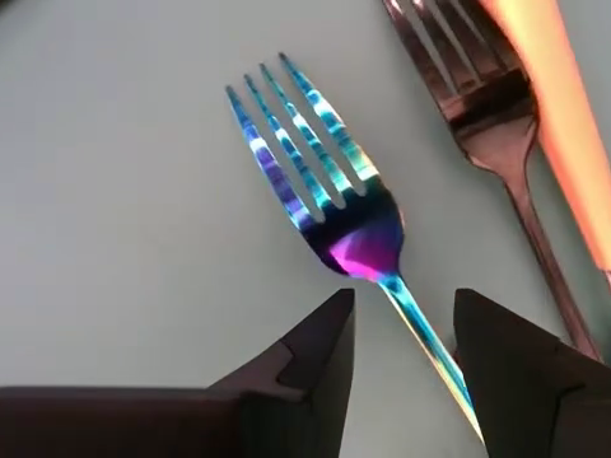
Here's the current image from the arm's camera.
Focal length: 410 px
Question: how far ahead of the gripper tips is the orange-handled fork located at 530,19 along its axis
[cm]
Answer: 2.4

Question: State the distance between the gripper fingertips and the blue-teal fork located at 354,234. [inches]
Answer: 0.9

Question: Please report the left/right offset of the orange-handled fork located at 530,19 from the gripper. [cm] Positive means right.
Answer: +3.3

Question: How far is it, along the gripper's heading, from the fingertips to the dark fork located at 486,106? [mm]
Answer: 18

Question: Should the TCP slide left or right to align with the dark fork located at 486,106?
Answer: right

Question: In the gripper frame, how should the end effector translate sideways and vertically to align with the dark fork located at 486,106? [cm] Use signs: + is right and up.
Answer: [+2.2, +5.0]

